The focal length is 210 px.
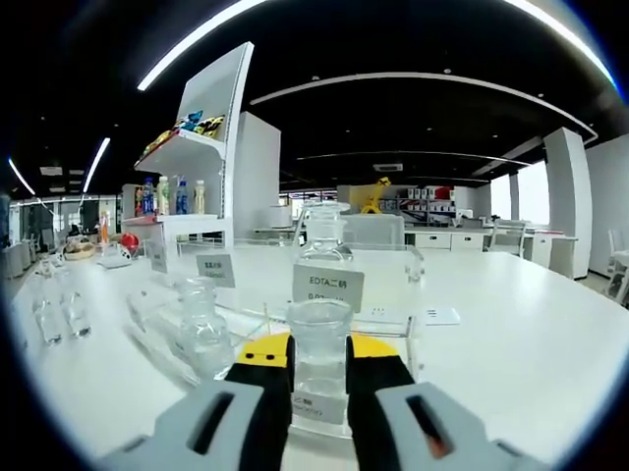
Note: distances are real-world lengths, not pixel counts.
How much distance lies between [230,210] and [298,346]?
3.276 feet

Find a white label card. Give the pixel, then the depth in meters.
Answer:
(328, 287), 0.135 meters

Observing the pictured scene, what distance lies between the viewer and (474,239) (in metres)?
1.745

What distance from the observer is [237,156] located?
8.541ft

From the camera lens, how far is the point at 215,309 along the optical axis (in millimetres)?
144

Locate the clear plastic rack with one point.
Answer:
(393, 329)

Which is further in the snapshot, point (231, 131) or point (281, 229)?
point (281, 229)

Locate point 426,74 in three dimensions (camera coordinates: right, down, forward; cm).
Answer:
(126.0, -198.4, 170.4)

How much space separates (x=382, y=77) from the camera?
1.937m

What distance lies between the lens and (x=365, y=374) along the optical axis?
2.69 inches

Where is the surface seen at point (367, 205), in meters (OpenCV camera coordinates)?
(0.525, -0.365, 2.402)

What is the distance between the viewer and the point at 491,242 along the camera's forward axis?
1652 mm

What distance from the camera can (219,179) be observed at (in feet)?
2.982

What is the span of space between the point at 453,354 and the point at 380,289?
0.450ft

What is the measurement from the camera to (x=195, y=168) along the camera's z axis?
0.953 metres

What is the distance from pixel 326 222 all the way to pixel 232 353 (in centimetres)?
12.2

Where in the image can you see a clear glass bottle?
(319,348)

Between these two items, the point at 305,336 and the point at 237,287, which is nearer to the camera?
the point at 305,336

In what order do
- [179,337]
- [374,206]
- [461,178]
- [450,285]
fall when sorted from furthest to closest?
[461,178] > [374,206] > [450,285] > [179,337]

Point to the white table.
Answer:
[531,324]

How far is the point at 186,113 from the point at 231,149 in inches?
27.34
